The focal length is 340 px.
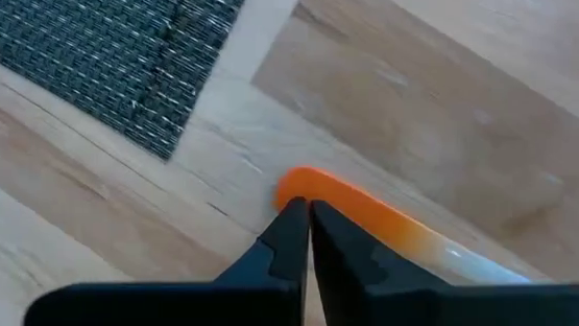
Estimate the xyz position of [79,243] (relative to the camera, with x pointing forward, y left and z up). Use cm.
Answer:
(13.0, 8.2, -3.2)

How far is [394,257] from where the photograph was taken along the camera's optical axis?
0.069m

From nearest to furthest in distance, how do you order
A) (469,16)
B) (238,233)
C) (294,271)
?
(294,271) → (469,16) → (238,233)

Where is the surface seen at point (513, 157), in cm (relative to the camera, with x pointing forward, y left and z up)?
(10.7, -7.0, 0.2)

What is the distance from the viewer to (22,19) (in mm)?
114

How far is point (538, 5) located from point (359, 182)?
0.073m

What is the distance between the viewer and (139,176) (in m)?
0.122

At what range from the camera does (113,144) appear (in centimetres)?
12.0

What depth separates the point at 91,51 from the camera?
0.374 feet

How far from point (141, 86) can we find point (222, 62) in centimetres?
3.0

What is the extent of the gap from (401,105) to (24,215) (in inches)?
5.82

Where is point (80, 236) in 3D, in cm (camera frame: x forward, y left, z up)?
(12.9, 8.2, -2.9)

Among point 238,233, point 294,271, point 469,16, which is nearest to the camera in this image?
point 294,271

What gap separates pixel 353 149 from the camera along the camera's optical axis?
11.2cm

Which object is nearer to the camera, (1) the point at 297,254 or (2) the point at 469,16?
(1) the point at 297,254

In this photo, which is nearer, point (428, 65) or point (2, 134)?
point (428, 65)

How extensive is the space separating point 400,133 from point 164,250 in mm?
94

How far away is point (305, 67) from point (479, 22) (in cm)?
5.3

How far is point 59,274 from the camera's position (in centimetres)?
13.3

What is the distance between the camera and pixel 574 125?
10.3cm

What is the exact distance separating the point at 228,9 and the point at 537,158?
10.8 centimetres

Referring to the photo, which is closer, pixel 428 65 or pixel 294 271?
pixel 294 271

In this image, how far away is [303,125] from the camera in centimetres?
11.2
